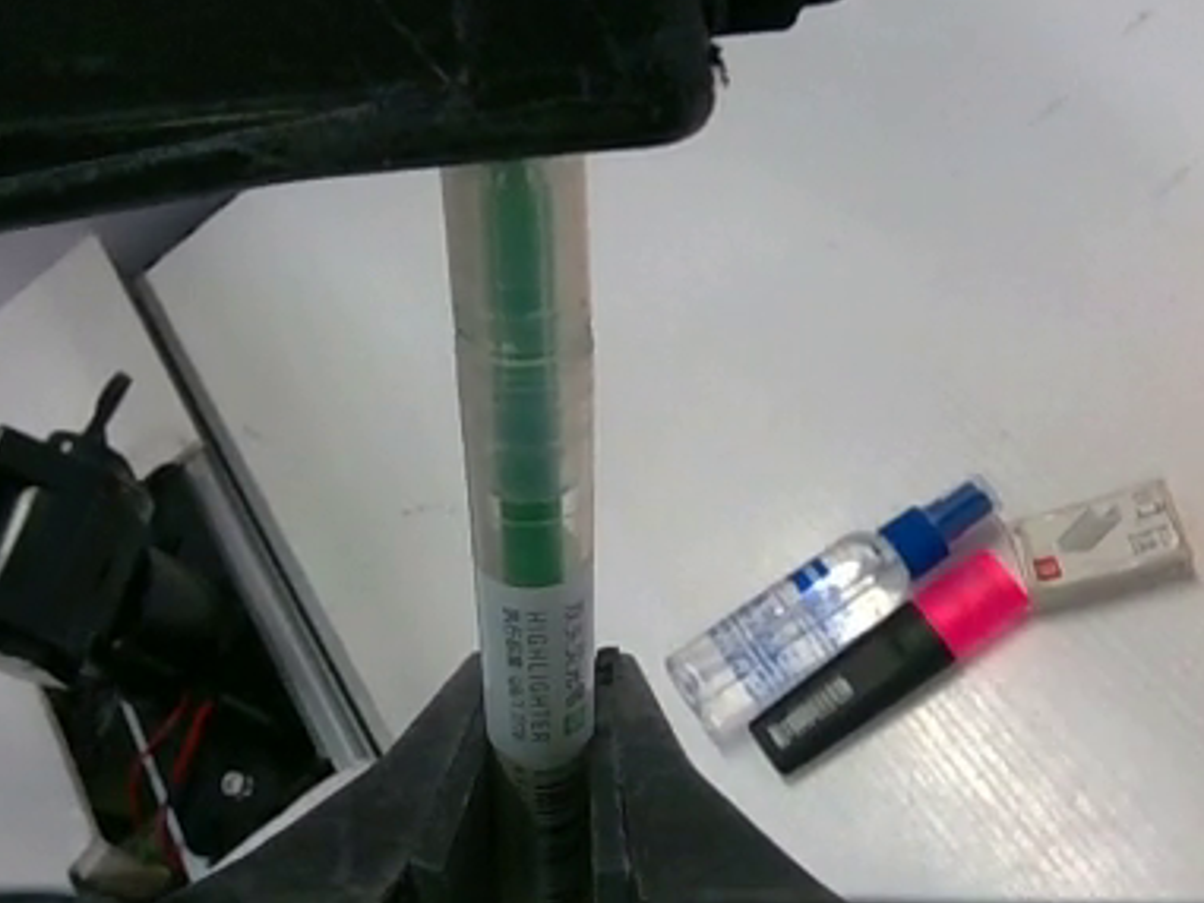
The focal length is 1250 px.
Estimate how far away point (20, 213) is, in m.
0.083
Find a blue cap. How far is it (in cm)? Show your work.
Location: (921, 532)
Endpoints: (899, 554), (985, 490)
Apparent size = sqrt((985 - 899)**2 + (554 - 490)**2) = 107 px
Physical size ~ 3.8 cm
Distance = focal length * physical size / apparent size = 1250 * 3.8 / 107 = 44.4 cm
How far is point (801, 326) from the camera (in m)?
0.515
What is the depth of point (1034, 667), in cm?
42.0
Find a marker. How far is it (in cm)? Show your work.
Location: (974, 601)
Endpoints: (764, 752), (1014, 574)
Apparent size = sqrt((1014 - 764)**2 + (752 - 574)**2) = 307 px
Physical size ~ 10.5 cm
Distance = focal length * physical size / apparent size = 1250 * 10.5 / 307 = 42.8 cm
